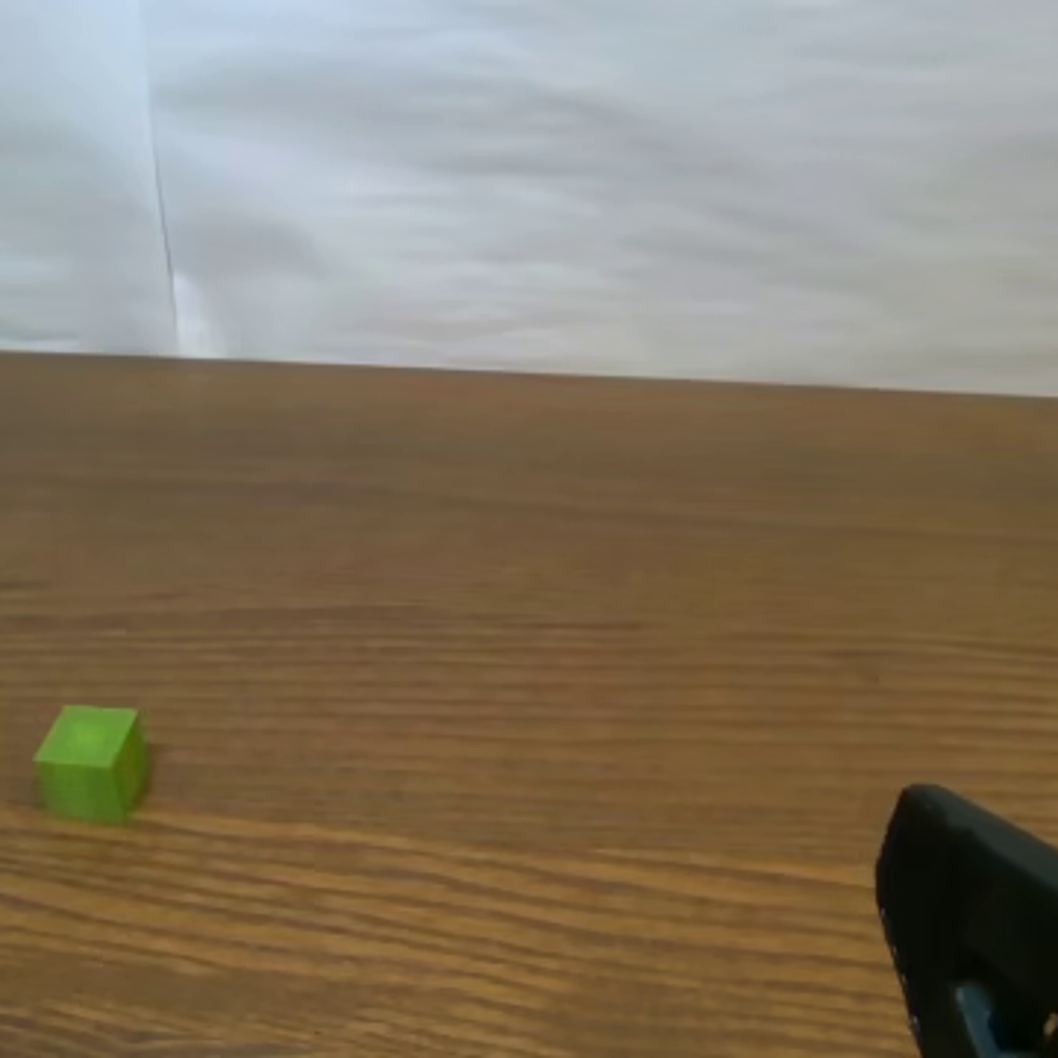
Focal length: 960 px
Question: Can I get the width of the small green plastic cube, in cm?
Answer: 3.4 cm

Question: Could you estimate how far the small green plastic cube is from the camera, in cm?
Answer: 30.6 cm

